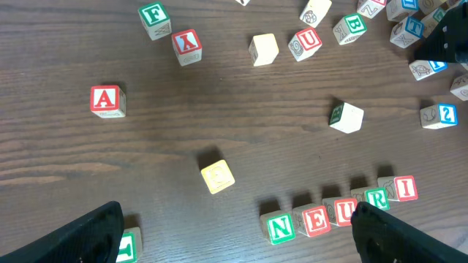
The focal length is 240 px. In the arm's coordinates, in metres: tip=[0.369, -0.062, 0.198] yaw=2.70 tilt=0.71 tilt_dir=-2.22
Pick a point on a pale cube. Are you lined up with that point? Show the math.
Pale cube: at (304, 44)
Where the gripper would land if lowered straight down: (204, 197)
Gap right in the image ≈ 0.125 m
Gap up in the image ≈ 0.204 m
Image right, in the arm's axes = (cos(yaw), sin(yaw)) = (cos(2.70), sin(2.70)) = (-0.904, 0.427)
Image up, in the arm's axes = (-sin(yaw), cos(yaw)) = (-0.427, -0.904)
Move = gap right · image right + gap up · image up = 0.125 · (-0.904, 0.427) + 0.204 · (-0.427, -0.904) = (-0.200, -0.131) m
Target = tip + move = (0.369, -0.062) + (-0.200, -0.131) = (0.169, -0.193) m
Distance to move = √((-0.200)² + (-0.131)²) = 0.239 m
Lined up (within 0.02 m)? 0.239 ≥ 0.02, so no
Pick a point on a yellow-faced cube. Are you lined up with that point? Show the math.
Yellow-faced cube: at (218, 177)
Where the gripper would land if lowered straight down: (204, 197)
Gap right in the image ≈ 0.012 m
Gap up in the image ≈ 0.023 m
Image right, in the arm's axes = (cos(yaw), sin(yaw)) = (cos(2.70), sin(2.70)) = (-0.904, 0.427)
Image up, in the arm's axes = (-sin(yaw), cos(yaw)) = (-0.427, -0.904)
Move = gap right · image right + gap up · image up = 0.012 · (-0.904, 0.427) + 0.023 · (-0.427, -0.904) = (-0.021, -0.016) m
Target = tip + move = (0.369, -0.062) + (-0.021, -0.016) = (0.348, -0.078) m
Distance to move = √((-0.021)² + (-0.016)²) = 0.026 m
Lined up (within 0.02 m)? 0.026 ≥ 0.02, so no
